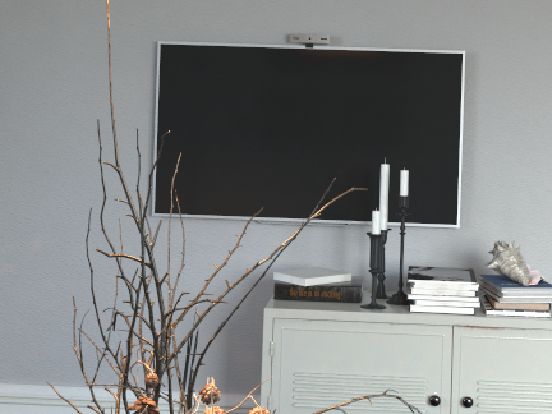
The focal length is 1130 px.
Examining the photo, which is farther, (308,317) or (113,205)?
(113,205)

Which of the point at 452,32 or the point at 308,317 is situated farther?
the point at 452,32

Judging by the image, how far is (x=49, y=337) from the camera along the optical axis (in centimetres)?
411

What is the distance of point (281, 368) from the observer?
350 centimetres

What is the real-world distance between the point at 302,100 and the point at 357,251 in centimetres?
56

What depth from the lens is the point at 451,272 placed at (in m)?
3.61

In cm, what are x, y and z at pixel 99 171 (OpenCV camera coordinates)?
(-62, -13, 403)

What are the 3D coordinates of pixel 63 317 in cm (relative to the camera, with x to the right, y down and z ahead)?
(-74, 38, 410)

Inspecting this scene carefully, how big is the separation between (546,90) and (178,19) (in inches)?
51.3

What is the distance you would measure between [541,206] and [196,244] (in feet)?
3.96

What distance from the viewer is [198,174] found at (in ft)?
13.0

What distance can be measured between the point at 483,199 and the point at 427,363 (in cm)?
71

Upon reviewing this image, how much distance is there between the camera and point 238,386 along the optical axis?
160 inches

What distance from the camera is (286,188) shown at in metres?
3.93

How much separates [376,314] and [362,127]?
73cm

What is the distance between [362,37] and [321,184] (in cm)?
53

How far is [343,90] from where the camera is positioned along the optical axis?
3872mm

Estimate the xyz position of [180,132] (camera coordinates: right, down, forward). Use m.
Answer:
(-0.33, -0.26, 3.95)

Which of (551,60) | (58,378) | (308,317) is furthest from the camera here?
(58,378)

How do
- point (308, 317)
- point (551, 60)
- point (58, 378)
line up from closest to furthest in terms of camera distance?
point (308, 317) → point (551, 60) → point (58, 378)

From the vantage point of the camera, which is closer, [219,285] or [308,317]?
[308,317]

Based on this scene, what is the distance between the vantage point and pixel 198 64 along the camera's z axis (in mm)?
3917

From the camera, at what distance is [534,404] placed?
3427 millimetres
